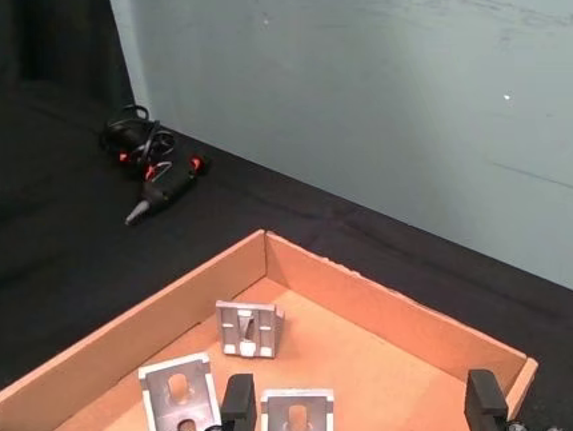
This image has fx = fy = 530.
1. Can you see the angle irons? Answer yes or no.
Yes
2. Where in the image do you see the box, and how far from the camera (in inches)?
(96,351), 11.6 in
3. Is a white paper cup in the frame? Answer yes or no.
No
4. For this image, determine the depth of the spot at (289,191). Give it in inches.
20.0 in
